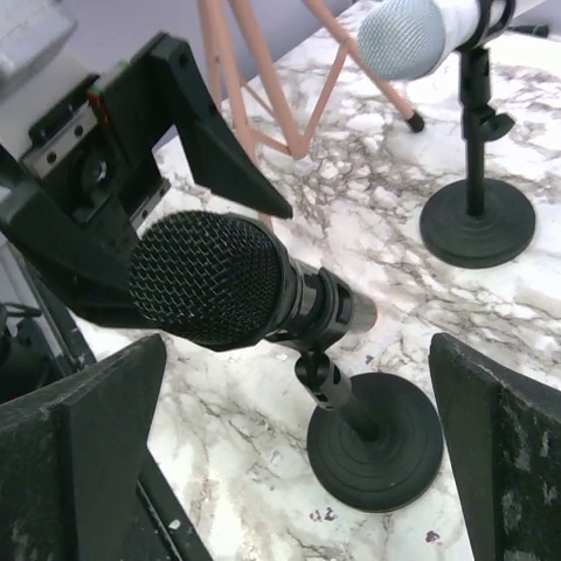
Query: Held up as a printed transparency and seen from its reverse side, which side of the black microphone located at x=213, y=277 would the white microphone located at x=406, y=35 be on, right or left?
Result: Left.
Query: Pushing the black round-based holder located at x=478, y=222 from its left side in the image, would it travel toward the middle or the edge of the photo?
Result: The edge.
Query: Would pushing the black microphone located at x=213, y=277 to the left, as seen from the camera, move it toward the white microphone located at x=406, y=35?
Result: No.
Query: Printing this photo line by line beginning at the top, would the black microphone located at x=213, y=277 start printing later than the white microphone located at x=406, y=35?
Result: Yes.
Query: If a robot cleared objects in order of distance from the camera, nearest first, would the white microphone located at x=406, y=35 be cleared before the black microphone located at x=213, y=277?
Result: No.
